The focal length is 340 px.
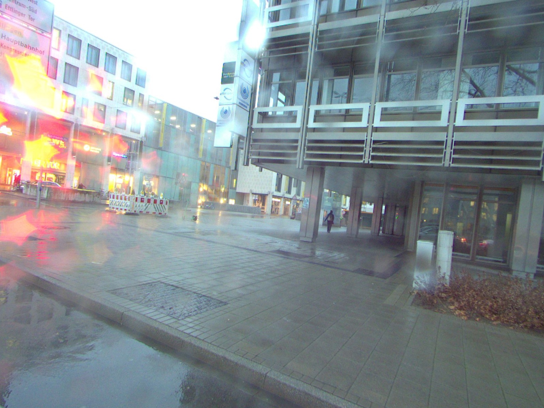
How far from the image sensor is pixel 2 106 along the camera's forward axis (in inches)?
1538

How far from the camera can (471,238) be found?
13.8m

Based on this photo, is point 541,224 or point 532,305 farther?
point 541,224

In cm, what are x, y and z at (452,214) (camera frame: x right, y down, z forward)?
(761, 43, 1424)

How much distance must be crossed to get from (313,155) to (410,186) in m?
6.27

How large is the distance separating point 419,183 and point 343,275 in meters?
8.86

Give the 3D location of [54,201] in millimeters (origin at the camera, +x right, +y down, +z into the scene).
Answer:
(-15137, -151, 23241)

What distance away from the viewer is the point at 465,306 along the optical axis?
5911mm

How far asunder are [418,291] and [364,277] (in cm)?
122

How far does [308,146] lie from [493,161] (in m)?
6.22

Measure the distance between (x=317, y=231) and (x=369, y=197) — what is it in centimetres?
1680

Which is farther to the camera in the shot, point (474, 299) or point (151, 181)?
point (151, 181)

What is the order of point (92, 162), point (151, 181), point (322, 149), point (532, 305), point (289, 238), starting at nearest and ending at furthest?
point (532, 305) < point (322, 149) < point (289, 238) < point (151, 181) < point (92, 162)

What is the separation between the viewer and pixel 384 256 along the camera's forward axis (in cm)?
1236

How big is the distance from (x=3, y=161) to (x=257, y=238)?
169ft

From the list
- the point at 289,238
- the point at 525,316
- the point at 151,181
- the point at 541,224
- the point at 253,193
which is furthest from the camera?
the point at 253,193

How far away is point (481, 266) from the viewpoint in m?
12.1

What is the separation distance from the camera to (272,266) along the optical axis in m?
7.88

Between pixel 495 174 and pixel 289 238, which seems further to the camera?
pixel 289 238

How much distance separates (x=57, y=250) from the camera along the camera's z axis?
7.09 metres

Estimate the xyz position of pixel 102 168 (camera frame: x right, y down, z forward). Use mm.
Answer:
(-26150, -5288, 51685)

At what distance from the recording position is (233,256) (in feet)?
28.2

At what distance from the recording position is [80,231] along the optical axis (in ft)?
33.1
